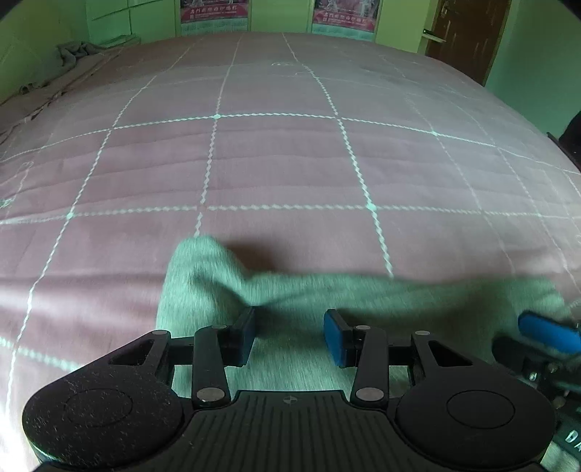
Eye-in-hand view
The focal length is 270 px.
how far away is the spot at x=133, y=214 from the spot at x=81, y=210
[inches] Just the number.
2.8

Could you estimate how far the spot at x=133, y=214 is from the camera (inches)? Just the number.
8.3

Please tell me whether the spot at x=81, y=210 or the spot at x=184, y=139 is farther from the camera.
spot at x=184, y=139

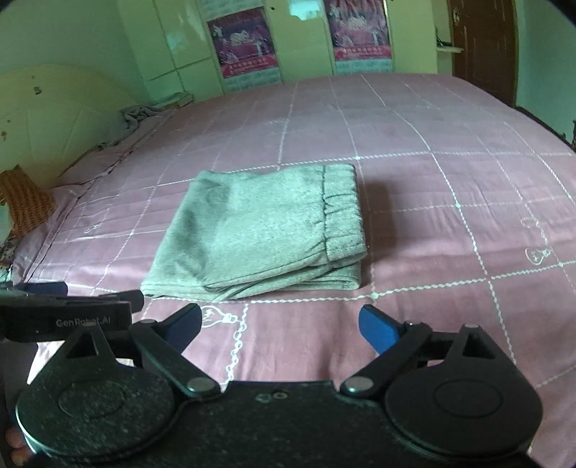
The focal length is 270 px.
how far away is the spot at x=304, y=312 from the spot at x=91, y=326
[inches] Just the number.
9.2

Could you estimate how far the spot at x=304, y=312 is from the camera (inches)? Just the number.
11.3

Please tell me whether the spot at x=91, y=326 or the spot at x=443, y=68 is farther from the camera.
spot at x=443, y=68

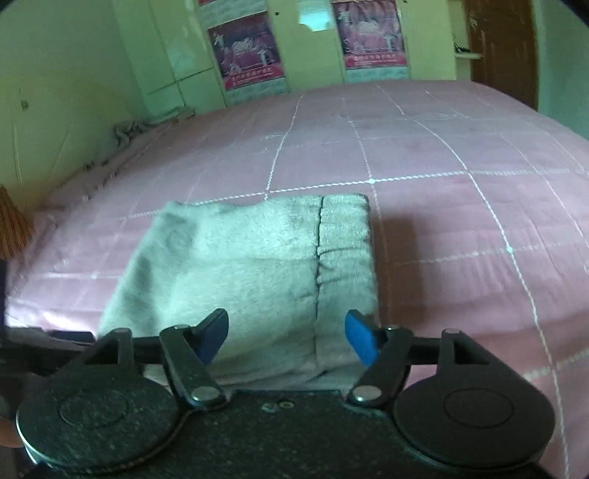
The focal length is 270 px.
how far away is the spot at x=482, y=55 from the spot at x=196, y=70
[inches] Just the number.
82.4

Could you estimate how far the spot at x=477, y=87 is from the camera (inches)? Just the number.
28.9

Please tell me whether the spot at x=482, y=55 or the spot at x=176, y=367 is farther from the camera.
spot at x=482, y=55

